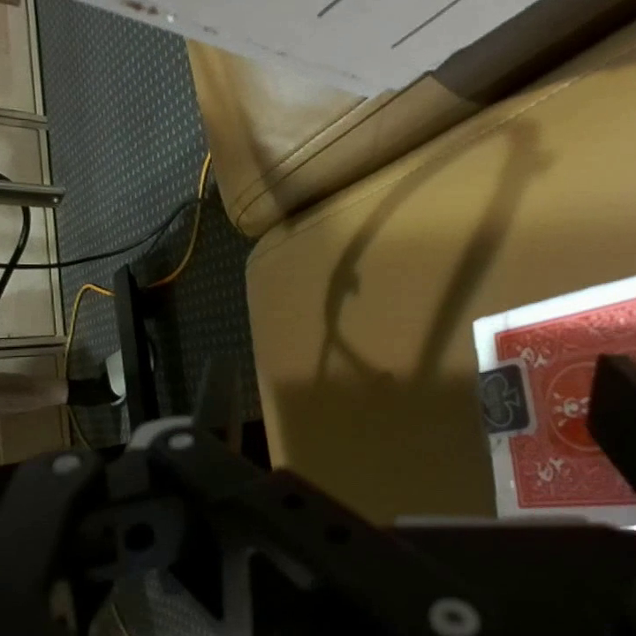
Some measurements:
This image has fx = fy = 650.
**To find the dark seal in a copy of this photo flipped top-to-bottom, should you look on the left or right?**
Right

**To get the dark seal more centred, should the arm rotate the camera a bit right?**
Yes

